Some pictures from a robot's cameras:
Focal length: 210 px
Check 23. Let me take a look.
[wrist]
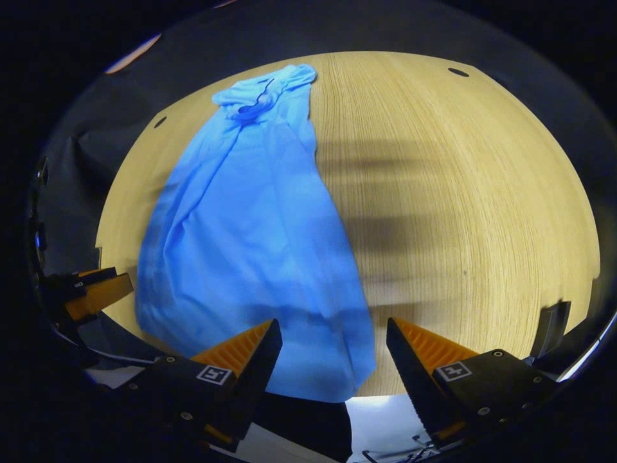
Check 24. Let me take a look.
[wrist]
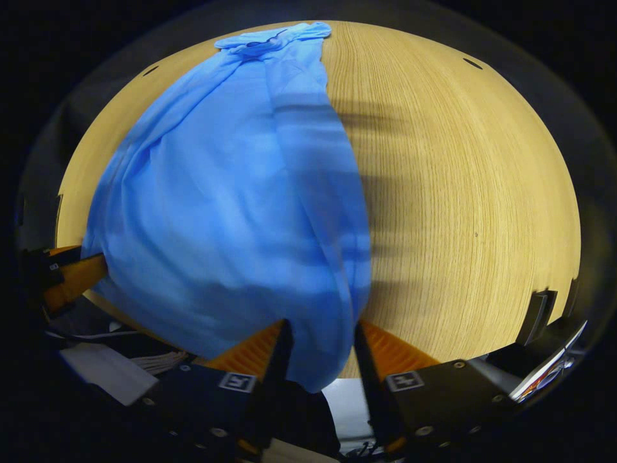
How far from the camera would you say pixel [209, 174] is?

roughly 0.143 m

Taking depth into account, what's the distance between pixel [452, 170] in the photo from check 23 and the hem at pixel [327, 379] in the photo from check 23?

roughly 0.254 m

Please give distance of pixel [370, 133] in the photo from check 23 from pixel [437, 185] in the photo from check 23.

roughly 0.101 m

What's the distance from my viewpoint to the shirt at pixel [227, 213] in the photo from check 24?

roughly 0.139 m

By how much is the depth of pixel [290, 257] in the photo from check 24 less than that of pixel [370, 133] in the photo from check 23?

0.073 m

